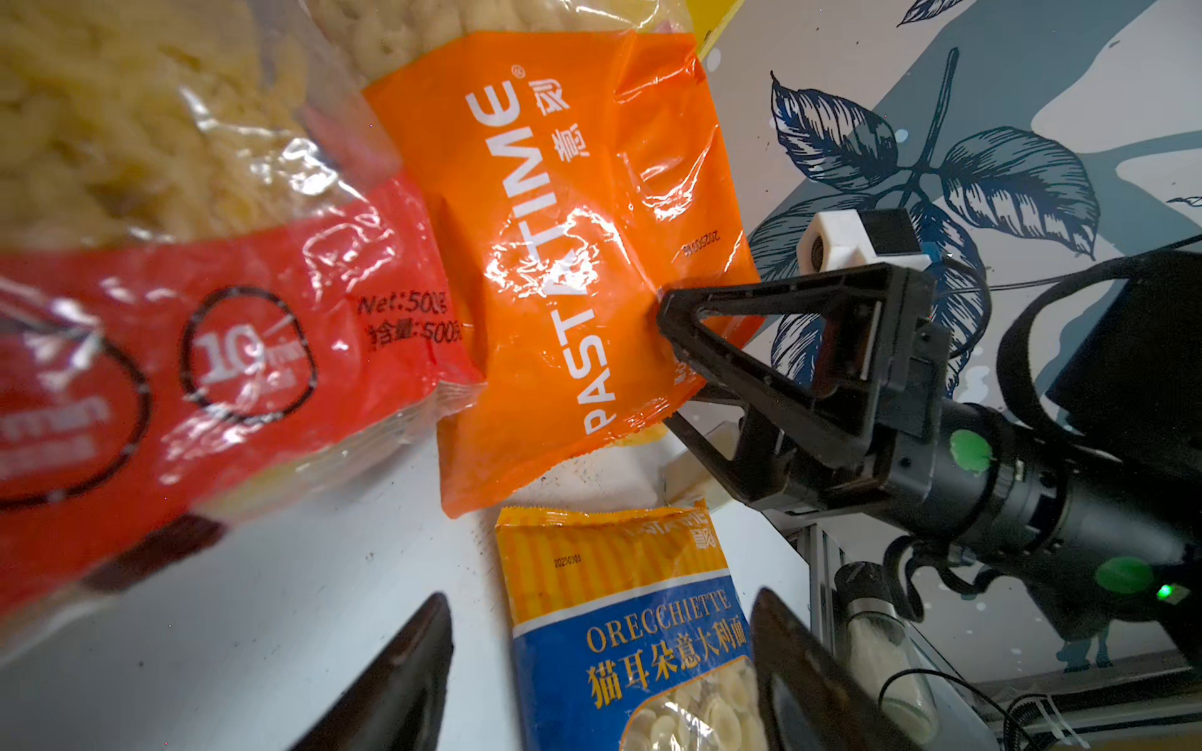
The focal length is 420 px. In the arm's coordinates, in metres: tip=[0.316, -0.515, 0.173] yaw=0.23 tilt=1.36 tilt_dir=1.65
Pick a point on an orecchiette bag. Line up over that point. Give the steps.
Orecchiette bag: at (631, 650)
Spot straight below the gripper: (376, 740)
Error right in the image ≈ 0.108 m
Error up in the image ≈ 0.039 m
Image right, in the arm's axes = (cos(yaw), sin(yaw)) = (cos(0.23), sin(0.23)) = (0.974, 0.228)
Image up, in the arm's axes = (-sin(yaw), cos(yaw)) = (-0.228, 0.974)
Move = error right · image right + error up · image up = 0.108 · (0.974, 0.228) + 0.039 · (-0.228, 0.974) = (0.096, 0.063) m
Target = tip + move = (0.316, -0.515) + (0.096, 0.063) = (0.412, -0.452) m
Distance to move = √(0.096² + 0.063²) = 0.115 m
Already lined up (within 0.02 m)? 0.115 ≥ 0.02, so no
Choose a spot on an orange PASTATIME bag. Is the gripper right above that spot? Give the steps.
Orange PASTATIME bag: at (557, 136)
Spot straight below the gripper: (376, 740)
Error right in the image ≈ -0.045 m (measured in the arm's xy plane; from this camera angle, the point appears right of the landing spot)
Error up in the image ≈ 0.128 m
Image right, in the arm's axes = (cos(yaw), sin(yaw)) = (cos(0.23), sin(0.23)) = (0.974, 0.228)
Image up, in the arm's axes = (-sin(yaw), cos(yaw)) = (-0.228, 0.974)
Move = error right · image right + error up · image up = -0.045 · (0.974, 0.228) + 0.128 · (-0.228, 0.974) = (-0.073, 0.114) m
Target = tip + move = (0.316, -0.515) + (-0.073, 0.114) = (0.243, -0.401) m
Distance to move = √((-0.073)² + 0.114²) = 0.135 m
Lined up (within 0.02 m)? 0.135 ≥ 0.02, so no
